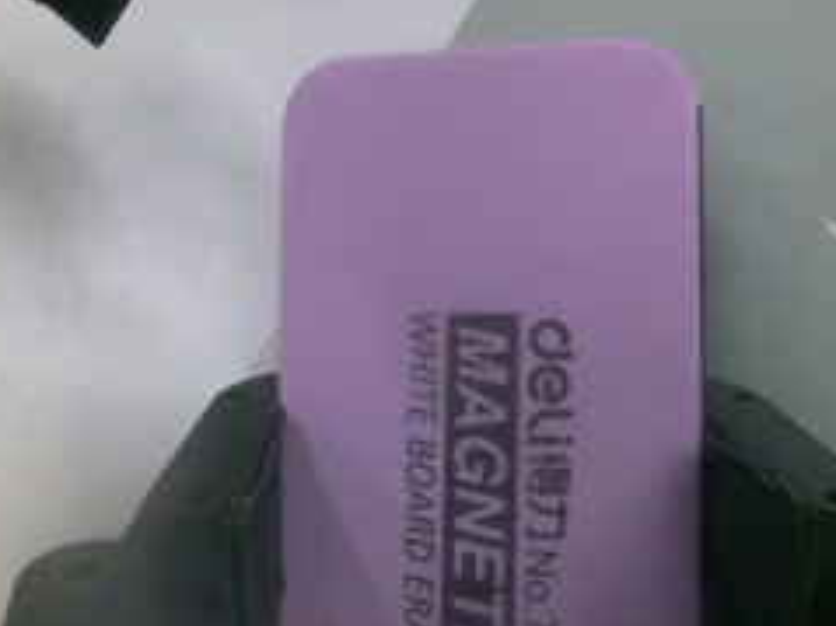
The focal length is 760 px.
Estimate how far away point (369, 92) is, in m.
0.09
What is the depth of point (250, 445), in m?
0.08
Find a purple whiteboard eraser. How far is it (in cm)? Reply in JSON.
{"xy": [491, 323], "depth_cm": 8.5}
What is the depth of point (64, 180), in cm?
24.6
